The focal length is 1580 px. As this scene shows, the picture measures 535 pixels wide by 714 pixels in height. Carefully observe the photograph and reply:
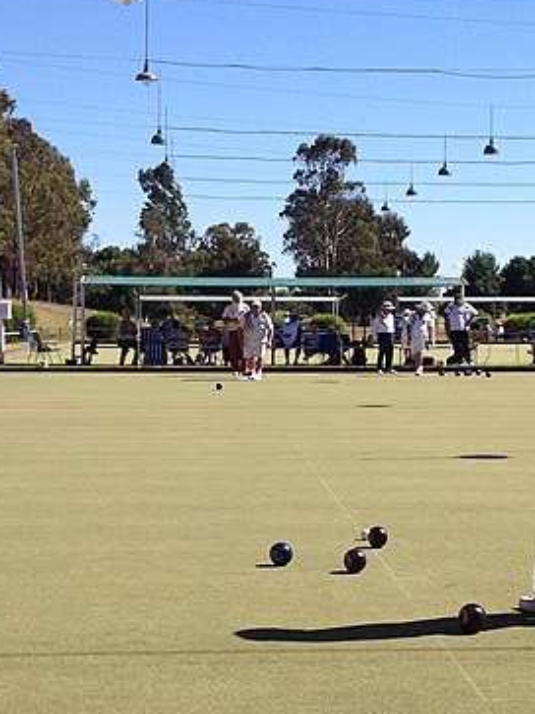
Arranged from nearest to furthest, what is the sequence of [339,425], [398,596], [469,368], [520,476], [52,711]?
[52,711], [398,596], [520,476], [339,425], [469,368]

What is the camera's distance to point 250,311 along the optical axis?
110 ft

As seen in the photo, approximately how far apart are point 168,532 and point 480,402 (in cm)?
1638

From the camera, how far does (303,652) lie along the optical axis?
6892 millimetres

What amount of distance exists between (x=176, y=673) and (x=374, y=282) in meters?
40.2

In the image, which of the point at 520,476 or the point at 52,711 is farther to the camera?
the point at 520,476

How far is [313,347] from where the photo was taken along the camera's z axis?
43.4 meters

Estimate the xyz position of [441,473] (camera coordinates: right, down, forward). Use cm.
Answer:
(159, 106, 1444)

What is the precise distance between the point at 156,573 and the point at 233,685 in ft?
8.85

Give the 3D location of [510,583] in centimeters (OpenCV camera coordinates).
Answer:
(132, 123, 854)

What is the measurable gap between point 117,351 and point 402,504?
4833cm

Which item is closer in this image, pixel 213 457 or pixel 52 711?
pixel 52 711

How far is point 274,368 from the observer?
1604 inches

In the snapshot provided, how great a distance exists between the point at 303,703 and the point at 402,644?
1141mm

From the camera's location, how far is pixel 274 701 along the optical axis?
6.04 meters

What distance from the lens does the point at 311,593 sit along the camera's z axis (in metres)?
8.30

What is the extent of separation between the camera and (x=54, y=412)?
2365cm

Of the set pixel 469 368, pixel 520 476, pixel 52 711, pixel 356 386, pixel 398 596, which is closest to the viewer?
pixel 52 711

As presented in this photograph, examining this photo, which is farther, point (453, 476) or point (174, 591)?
point (453, 476)

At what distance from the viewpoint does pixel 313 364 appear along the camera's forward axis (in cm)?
4300

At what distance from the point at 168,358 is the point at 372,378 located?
26.4 ft

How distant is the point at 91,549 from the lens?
9846 millimetres

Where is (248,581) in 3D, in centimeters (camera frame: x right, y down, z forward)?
(-10, 123, 865)
